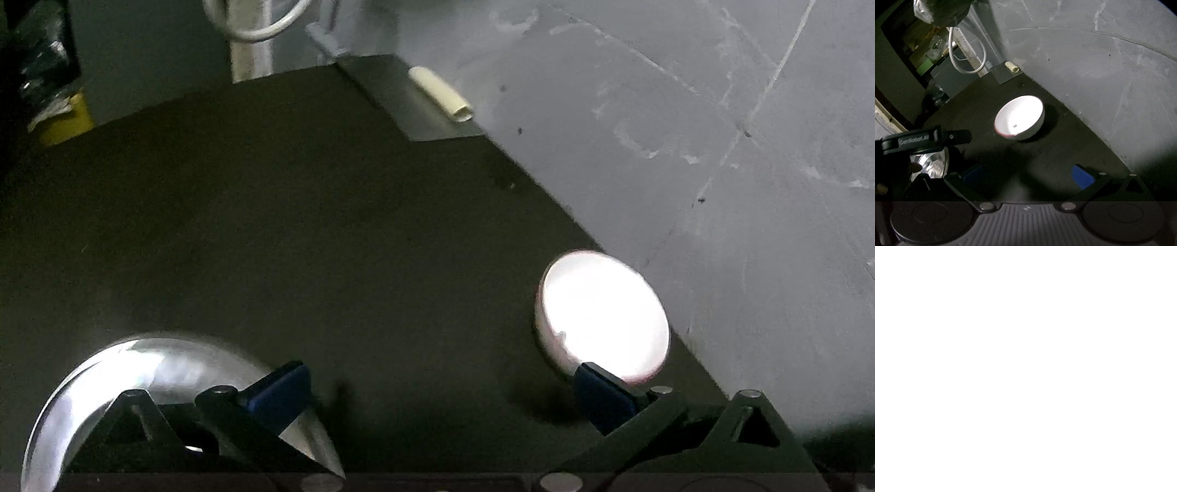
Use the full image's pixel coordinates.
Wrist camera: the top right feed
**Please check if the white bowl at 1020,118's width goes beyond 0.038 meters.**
yes

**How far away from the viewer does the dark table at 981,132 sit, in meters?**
about 0.300 meters

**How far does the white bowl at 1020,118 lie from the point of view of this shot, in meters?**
about 0.252 meters

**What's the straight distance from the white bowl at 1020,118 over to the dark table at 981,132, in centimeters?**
about 10.7 centimeters

